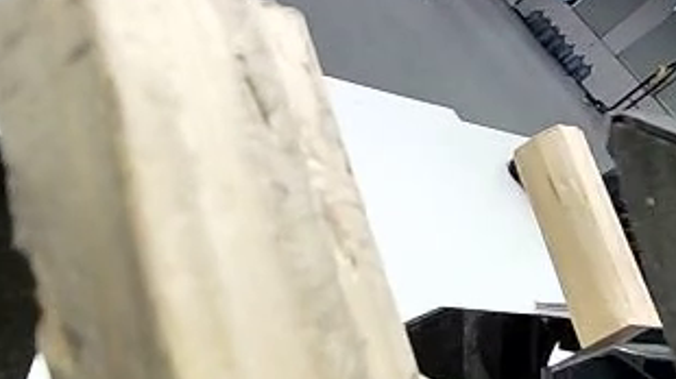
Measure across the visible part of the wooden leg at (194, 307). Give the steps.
Real size ≈ 3.9 cm
Opposite edges: (45, 354), (377, 252)
Apparent size = sqrt((377 - 45)^2 + (354 - 252)^2) = 347 px
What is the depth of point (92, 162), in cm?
6.3
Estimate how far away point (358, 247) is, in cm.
8.3
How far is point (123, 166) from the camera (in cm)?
6.2
